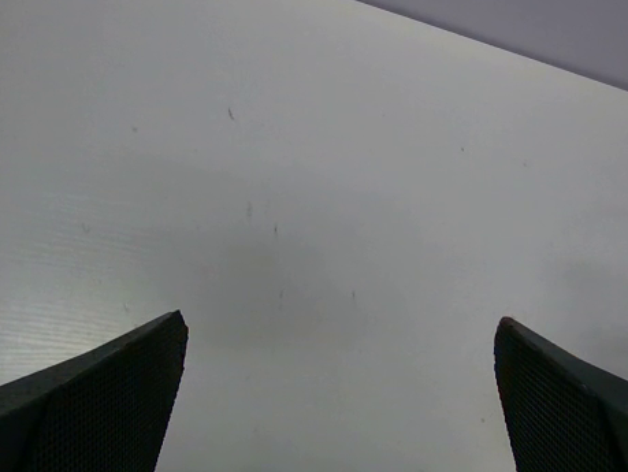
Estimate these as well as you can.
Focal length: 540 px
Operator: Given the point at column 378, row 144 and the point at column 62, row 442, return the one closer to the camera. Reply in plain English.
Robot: That's the point at column 62, row 442.
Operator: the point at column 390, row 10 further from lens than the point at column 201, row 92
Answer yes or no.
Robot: Yes.
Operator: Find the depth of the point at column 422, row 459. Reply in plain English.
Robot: About 43.5cm from the camera.
